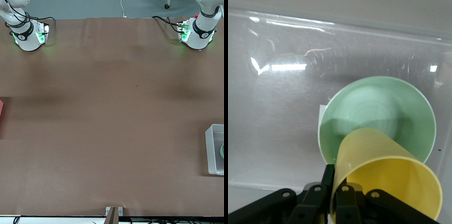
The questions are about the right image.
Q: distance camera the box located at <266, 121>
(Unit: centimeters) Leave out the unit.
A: 22.5
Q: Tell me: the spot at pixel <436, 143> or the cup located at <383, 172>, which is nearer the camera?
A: cup located at <383, 172>
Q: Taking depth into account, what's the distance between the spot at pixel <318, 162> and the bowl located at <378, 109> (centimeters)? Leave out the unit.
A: 10.4
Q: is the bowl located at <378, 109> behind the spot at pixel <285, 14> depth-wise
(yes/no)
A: yes
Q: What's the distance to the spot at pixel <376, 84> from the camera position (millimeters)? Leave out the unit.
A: 211
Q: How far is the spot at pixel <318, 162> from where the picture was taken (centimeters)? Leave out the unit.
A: 23.9
